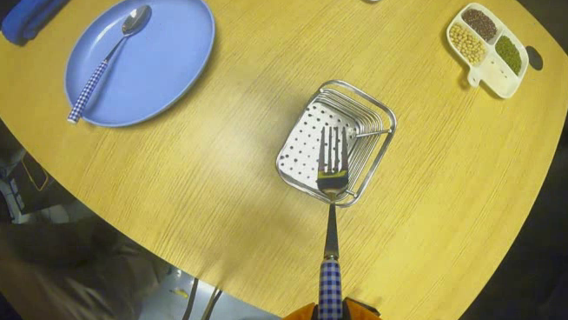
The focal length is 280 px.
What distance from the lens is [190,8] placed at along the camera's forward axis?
0.307m

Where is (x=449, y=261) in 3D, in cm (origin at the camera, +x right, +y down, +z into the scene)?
(23.9, 16.7, 34.0)

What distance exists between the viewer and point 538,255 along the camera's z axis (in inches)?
12.57

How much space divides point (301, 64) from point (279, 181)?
0.164 meters

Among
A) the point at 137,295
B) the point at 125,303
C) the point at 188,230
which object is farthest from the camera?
the point at 137,295

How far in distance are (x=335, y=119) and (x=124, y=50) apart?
0.298 metres

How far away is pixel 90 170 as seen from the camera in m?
0.308

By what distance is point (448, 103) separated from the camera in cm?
34.4

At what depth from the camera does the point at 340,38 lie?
338mm

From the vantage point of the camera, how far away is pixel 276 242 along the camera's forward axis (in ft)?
1.059

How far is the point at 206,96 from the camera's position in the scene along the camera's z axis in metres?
0.323

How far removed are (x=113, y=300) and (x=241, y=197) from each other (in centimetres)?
36.8

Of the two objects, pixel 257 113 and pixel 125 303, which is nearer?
pixel 257 113

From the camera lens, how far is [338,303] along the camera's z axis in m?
0.118

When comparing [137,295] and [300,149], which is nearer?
[300,149]

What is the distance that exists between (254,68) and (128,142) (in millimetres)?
182

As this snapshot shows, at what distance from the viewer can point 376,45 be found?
340 mm

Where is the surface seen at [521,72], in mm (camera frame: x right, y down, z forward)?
(384, -191, 336)

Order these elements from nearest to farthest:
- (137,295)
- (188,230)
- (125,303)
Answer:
(188,230) → (125,303) → (137,295)

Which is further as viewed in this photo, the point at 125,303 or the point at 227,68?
the point at 125,303

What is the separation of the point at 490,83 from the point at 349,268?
1.237 feet

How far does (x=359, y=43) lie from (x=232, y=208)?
11.28 inches

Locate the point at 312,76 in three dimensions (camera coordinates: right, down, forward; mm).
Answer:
(31, -116, 333)
